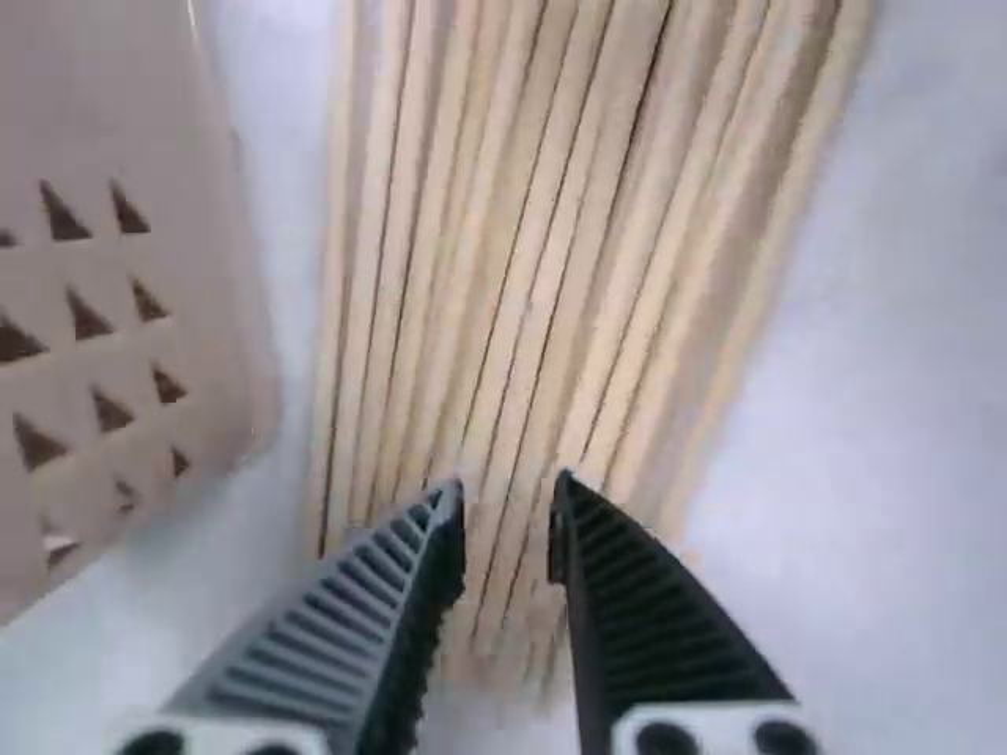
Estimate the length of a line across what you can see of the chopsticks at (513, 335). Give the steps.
Real size ~ 9.6 cm
Edge pixels: (321, 324), (750, 350)
Apparent size = sqrt((750 - 321)**2 + (350 - 324)**2) = 430 px
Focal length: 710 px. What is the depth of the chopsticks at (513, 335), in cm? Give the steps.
Distance = focal length * real size / apparent size = 710 * 9.6 / 430 = 15.9 cm
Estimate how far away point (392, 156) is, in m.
0.154
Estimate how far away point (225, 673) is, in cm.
8.3
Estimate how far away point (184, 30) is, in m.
0.151
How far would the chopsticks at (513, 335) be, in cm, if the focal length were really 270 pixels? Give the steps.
Distance = focal length * real size / apparent size = 270 * 9.6 / 430 = 6.0 cm
